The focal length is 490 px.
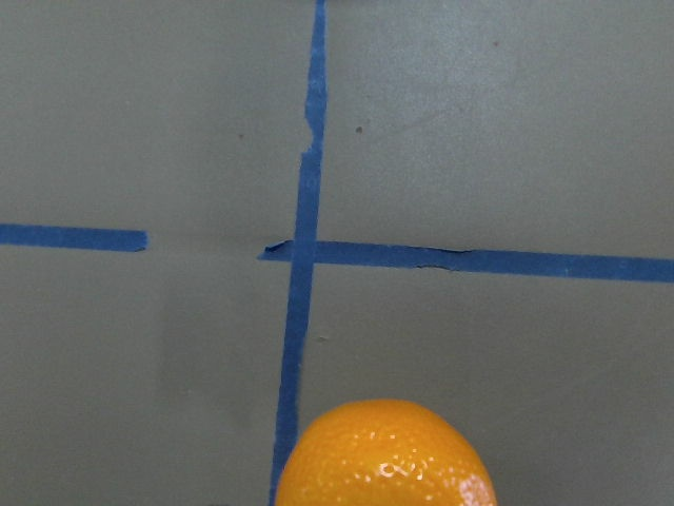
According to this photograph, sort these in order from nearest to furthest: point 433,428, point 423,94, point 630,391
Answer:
point 433,428 < point 630,391 < point 423,94

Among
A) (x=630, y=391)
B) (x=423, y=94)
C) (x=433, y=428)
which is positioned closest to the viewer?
(x=433, y=428)

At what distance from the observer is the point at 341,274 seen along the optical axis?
223mm

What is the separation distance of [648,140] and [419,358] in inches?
5.63

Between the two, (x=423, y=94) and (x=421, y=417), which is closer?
(x=421, y=417)

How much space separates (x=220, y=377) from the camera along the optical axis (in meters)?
0.222

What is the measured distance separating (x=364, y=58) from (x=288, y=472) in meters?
0.188

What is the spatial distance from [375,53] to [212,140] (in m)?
0.091

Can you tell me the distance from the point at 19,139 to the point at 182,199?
0.096 metres

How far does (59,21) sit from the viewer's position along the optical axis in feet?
0.846

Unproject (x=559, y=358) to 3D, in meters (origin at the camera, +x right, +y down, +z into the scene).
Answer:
(0.096, 0.046, 0.209)

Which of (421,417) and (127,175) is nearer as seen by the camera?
(421,417)

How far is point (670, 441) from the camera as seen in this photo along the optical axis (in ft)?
0.659

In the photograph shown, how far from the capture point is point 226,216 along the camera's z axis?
0.762 ft

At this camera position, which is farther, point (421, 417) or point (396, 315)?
point (396, 315)

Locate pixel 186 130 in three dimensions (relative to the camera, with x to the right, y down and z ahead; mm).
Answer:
(-75, -60, 241)

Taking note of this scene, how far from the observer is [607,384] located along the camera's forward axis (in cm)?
20.6

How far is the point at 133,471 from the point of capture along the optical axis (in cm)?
21.9

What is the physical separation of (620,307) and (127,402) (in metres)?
0.225

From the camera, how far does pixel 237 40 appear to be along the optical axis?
9.66 inches

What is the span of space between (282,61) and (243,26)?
1.13 inches

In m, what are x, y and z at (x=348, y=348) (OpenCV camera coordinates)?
(0.005, 0.044, 0.218)

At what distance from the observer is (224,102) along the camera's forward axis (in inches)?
9.49
